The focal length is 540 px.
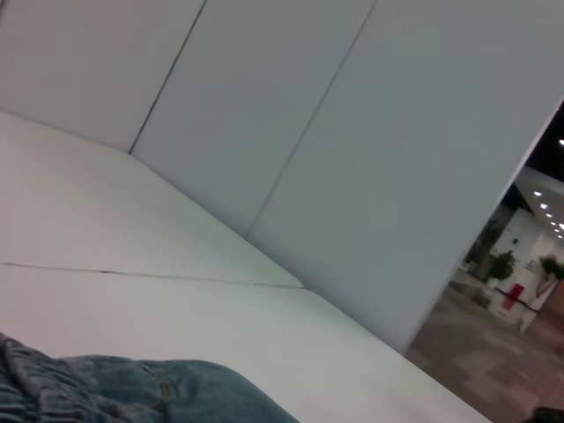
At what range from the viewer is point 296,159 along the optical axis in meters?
1.03

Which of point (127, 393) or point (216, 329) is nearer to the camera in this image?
point (127, 393)

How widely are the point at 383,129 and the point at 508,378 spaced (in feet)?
9.64

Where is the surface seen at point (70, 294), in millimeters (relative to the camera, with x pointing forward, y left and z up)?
(491, 186, -73)

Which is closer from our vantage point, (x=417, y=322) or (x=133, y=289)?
(x=133, y=289)

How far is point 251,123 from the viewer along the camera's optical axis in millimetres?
1095

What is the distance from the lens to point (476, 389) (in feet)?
9.31

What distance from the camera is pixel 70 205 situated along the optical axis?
72.0cm

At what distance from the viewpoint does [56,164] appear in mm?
871

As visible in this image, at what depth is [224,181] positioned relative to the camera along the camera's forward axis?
44.09 inches

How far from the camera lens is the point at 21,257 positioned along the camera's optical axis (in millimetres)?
510

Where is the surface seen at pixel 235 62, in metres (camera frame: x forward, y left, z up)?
(1.132, 0.085, 0.320)

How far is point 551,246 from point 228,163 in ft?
12.44

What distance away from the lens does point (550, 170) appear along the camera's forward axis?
13.750 ft

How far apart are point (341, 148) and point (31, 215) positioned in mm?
555

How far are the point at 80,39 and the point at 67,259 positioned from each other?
2.108 feet

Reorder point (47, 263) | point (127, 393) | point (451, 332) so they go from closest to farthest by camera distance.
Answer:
point (127, 393)
point (47, 263)
point (451, 332)

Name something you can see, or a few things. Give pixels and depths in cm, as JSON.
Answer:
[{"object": "shorts", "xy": [133, 391], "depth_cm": 38.8}, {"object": "pale wall panels", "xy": [352, 132], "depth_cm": 97.7}]
